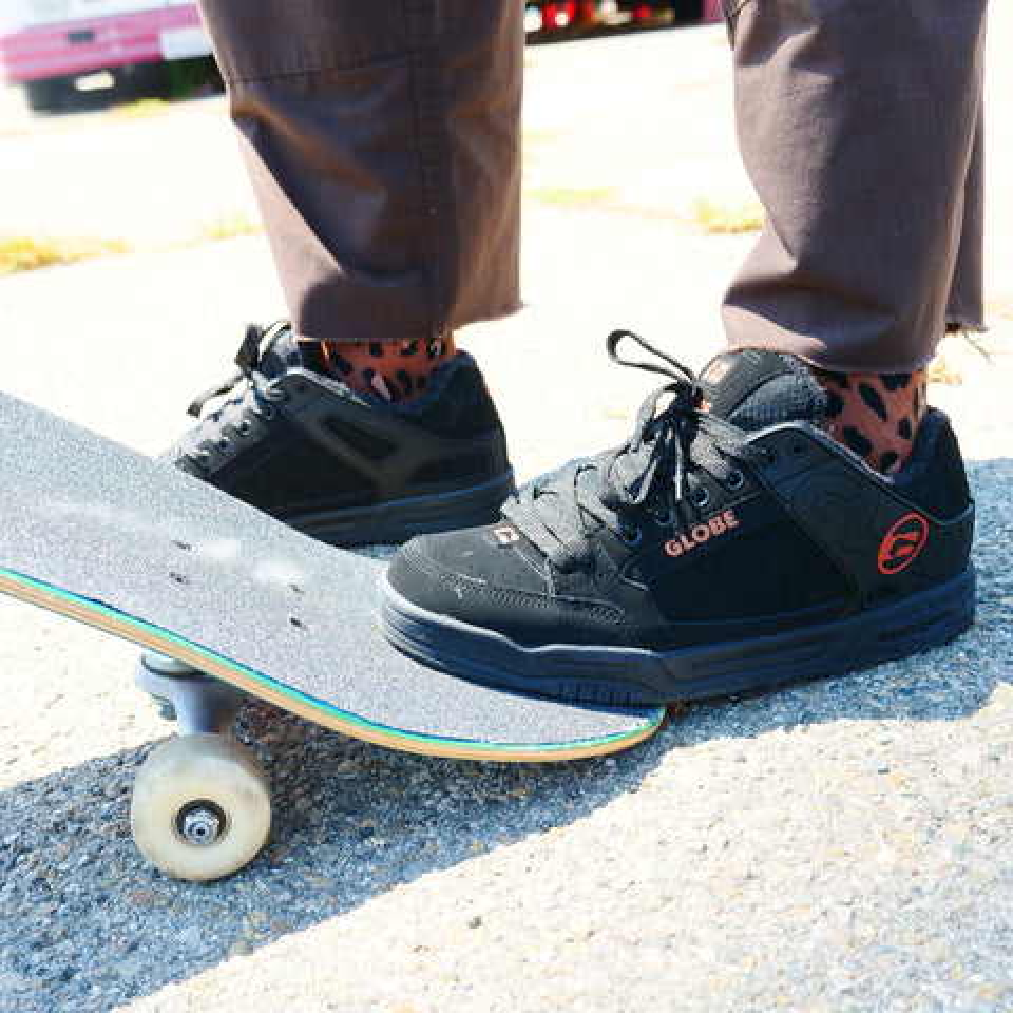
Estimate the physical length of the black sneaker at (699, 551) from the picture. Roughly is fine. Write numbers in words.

Twenty-nine centimetres.

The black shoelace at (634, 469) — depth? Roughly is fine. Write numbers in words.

Ninety centimetres.

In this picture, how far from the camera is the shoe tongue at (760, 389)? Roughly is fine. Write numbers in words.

Eighty-eight centimetres.

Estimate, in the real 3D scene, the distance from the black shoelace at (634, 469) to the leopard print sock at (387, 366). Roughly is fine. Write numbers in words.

Twenty-six centimetres.

